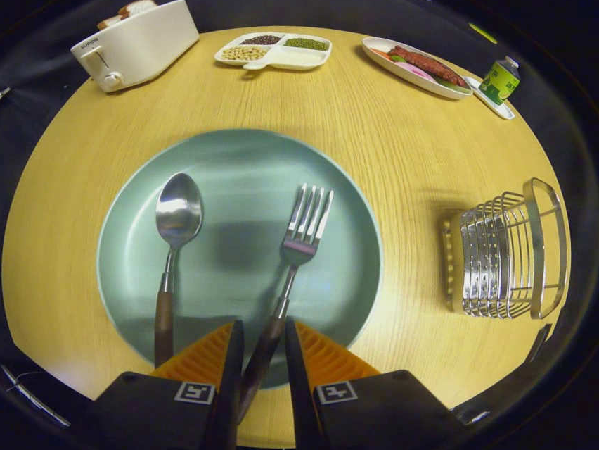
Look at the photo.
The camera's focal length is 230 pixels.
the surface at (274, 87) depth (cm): 22.0
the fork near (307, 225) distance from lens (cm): 16.2
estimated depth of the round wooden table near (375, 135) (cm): 20.3
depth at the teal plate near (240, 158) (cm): 17.2
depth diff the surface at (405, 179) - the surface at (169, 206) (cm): 3.6
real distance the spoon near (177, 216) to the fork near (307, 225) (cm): 9.6
